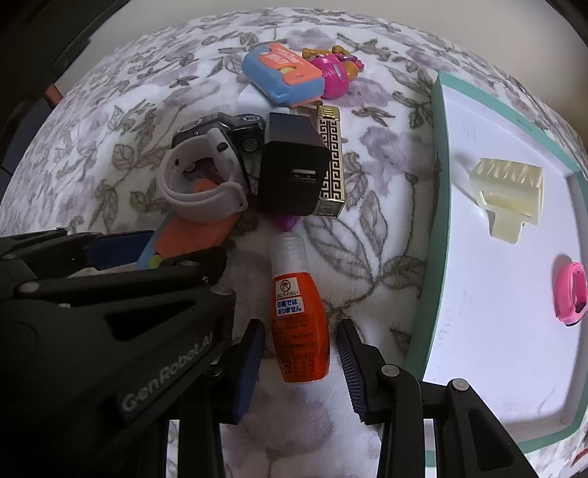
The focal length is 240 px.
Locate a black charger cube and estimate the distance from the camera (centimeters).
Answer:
(294, 170), 10.7 centimeters

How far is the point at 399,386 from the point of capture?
0.208ft

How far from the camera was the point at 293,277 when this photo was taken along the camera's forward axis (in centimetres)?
11.2

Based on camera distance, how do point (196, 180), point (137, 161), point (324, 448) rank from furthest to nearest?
1. point (137, 161)
2. point (196, 180)
3. point (324, 448)

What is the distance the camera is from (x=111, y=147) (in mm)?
190

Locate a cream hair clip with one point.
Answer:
(509, 194)

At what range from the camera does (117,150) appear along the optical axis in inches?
7.32

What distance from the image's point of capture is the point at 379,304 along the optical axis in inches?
4.79

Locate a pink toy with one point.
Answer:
[571, 291]

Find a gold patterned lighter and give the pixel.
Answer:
(330, 159)

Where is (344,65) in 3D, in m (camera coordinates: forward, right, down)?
(0.155, 0.040, -0.142)

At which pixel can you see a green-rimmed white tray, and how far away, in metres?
(431,260), 0.117 metres

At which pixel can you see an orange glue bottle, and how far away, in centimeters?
(298, 319), 10.4 centimeters

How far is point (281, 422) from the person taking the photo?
10.3 cm

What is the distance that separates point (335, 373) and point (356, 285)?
0.050 m

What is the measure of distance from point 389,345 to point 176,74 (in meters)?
0.351

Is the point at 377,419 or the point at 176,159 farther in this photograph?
the point at 176,159

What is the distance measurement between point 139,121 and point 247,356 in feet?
0.839

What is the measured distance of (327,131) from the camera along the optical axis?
0.140 meters

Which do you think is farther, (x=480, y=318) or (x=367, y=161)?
(x=367, y=161)

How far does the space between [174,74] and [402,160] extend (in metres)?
0.285

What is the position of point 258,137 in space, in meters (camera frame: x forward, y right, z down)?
(0.148, -0.023, -0.067)

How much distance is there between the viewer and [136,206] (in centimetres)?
15.8
